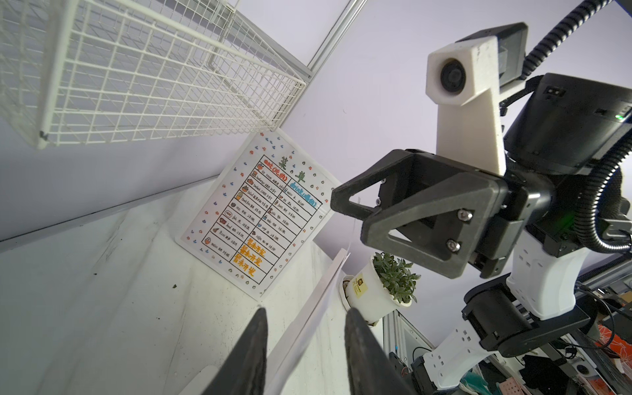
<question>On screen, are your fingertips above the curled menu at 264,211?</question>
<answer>No.</answer>
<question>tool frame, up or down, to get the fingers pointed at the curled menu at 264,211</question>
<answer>The gripper should go down.</answer>
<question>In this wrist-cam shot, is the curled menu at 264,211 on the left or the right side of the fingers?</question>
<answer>For the curled menu at 264,211, it's left.</answer>
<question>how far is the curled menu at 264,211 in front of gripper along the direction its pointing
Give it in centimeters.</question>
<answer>Something like 33.8 cm.</answer>
